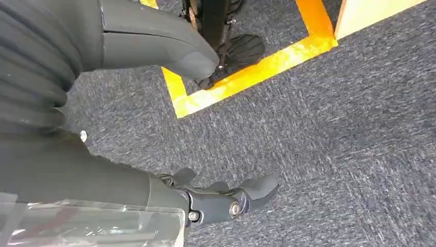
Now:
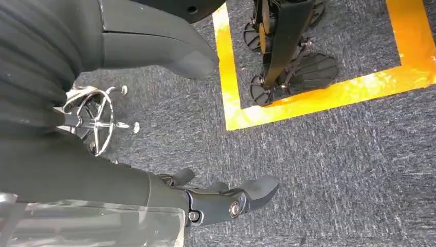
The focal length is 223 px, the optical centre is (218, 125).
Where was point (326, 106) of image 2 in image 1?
[260, 79]
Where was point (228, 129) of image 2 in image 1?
[178, 117]
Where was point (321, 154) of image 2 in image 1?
[263, 120]
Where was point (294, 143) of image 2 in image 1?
[240, 116]
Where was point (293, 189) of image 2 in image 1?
[246, 157]
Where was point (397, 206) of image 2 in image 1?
[326, 148]
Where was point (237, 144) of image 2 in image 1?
[189, 129]
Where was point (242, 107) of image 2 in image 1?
[188, 94]
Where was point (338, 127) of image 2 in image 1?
[272, 95]
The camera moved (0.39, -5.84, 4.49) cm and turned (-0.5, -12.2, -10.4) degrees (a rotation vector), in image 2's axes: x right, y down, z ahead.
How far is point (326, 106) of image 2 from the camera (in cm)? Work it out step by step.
Same point in image 1: (260, 79)
Lens distortion: small
With the camera's turn undone = (260, 79) rotated by (0.5, 12.2, 10.4) degrees = (321, 87)
Parallax in y = 87 - 106 = -19 px
Pixels from centre = 87 - 125 = -38 px
Depth = (focal length · move down - pixels from centre · move ahead) / parallax = (223 · (-5.84) - (-38) · 4.49) / (-19) = (-1302.32 - (-170.62)) / (-19) = -1131.7 / (-19) = 59.6 cm
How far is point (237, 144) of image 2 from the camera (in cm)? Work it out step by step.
Same point in image 1: (189, 129)
Lens distortion: small
With the camera's turn undone = (189, 129) rotated by (0.5, 12.2, 10.4) degrees = (236, 126)
Parallax in y = 126 - 144 = -18 px
Pixels from centre = 126 - 125 = 1 px
Depth = (focal length · move down - pixels from centre · move ahead) / parallax = (223 · (-5.84) - 1 · 4.49) / (-18) = (-1302.32 - 4.49) / (-18) = -1306.81 / (-18) = 72.6 cm
